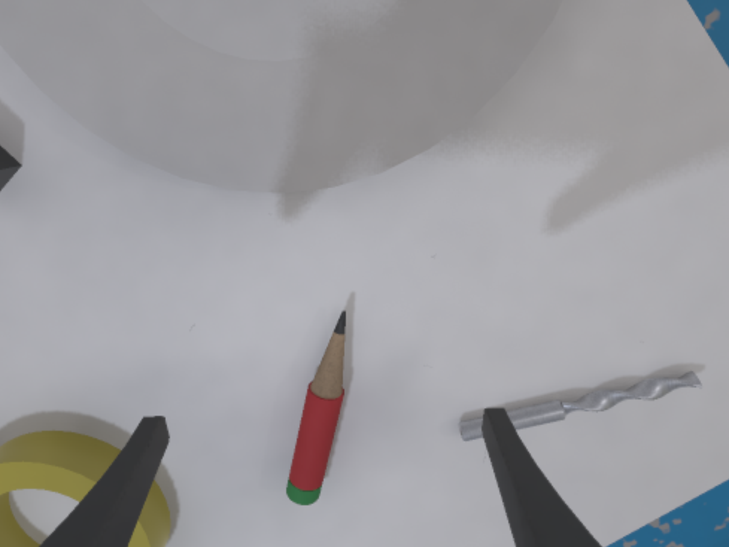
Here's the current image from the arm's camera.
Operator: distance from camera to the marker seen at (318, 422)? I need it in cm.
Robot: 23.8
Operator: distance from camera to point (152, 227)? I need it in cm.
Robot: 22.7
Operator: distance from camera to point (595, 422)? I need it in cm.
Robot: 25.2
Operator: distance from camera to point (240, 143)? I need it in cm.
Robot: 19.9
